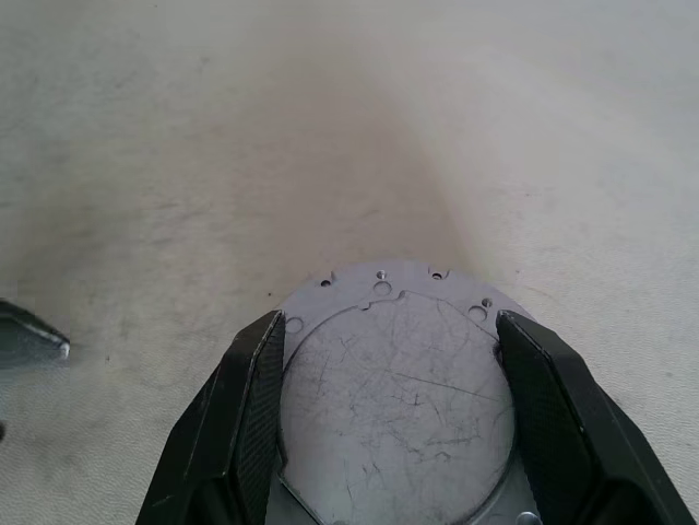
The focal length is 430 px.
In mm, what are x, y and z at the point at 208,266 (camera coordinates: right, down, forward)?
(-44, 3, 139)

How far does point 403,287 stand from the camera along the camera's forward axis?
0.354ft

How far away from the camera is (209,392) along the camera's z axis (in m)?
0.07

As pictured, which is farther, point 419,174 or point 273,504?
point 419,174

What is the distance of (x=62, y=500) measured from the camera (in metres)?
0.10

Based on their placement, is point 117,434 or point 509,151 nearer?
point 117,434

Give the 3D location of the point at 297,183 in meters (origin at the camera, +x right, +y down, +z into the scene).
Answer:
(-0.017, -0.028, 0.162)

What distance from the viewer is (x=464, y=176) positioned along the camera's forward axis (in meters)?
0.16

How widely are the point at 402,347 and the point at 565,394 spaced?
0.119 ft

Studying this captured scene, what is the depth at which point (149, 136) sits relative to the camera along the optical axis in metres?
0.18

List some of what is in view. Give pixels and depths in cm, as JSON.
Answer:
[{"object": "motor housing", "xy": [393, 395], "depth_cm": 9.2}]

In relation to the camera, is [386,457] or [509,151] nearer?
[386,457]

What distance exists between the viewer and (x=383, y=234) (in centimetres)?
14.8

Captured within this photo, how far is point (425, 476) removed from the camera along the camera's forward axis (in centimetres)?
8.1

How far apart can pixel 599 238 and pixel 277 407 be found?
4.71 inches

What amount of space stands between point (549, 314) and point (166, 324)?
0.12 metres

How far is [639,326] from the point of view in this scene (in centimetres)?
12.5
